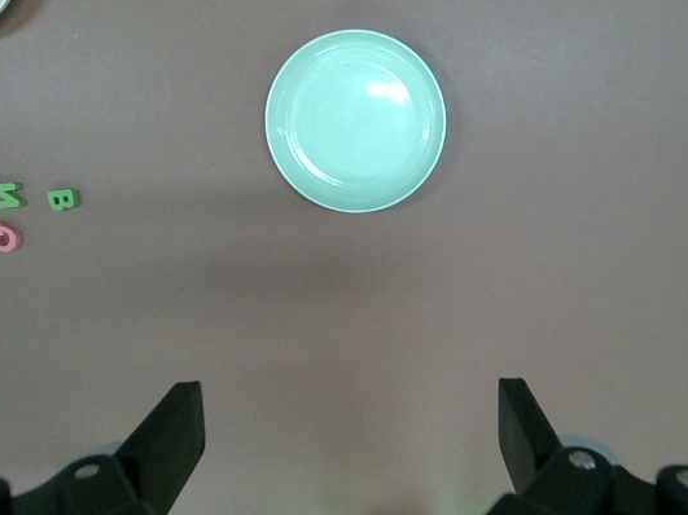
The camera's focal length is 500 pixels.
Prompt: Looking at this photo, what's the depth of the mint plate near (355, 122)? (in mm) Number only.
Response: 569

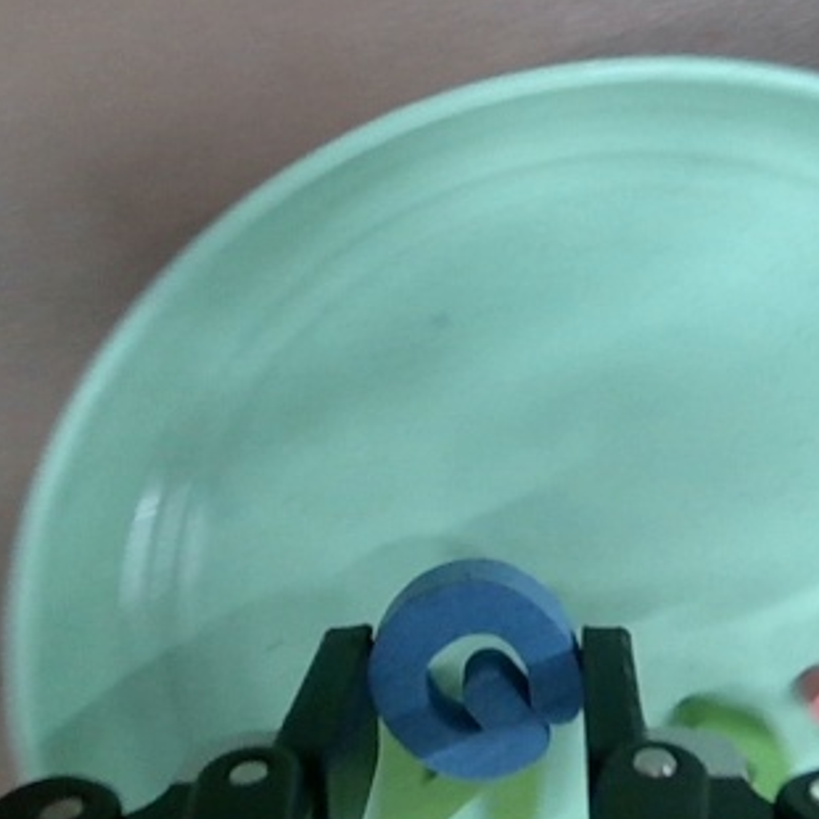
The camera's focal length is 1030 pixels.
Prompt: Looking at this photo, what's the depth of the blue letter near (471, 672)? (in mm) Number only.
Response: 151

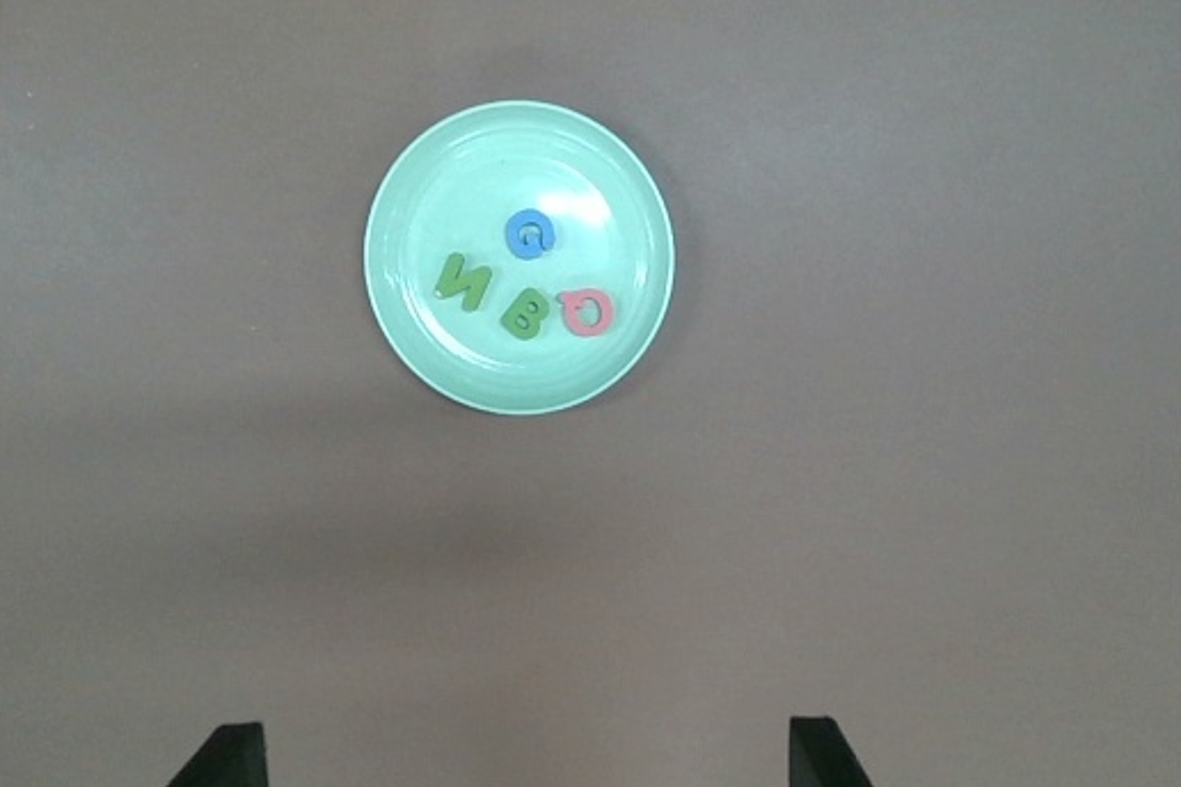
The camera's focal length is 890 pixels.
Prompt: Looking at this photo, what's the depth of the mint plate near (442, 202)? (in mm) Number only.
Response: 581

